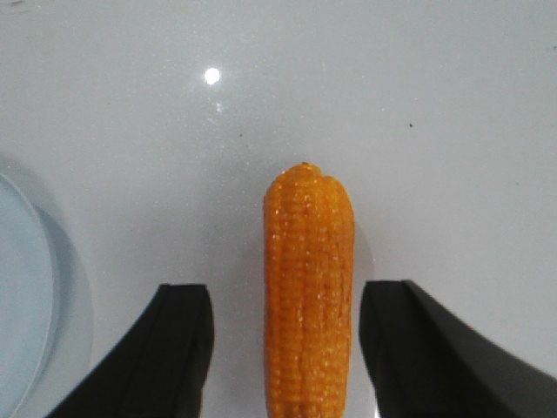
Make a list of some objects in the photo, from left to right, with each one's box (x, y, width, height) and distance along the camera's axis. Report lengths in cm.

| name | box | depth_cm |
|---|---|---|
| light blue plate | [0, 174, 54, 243] | 25.6 |
| orange corn cob | [264, 163, 90, 255] | 20.2 |

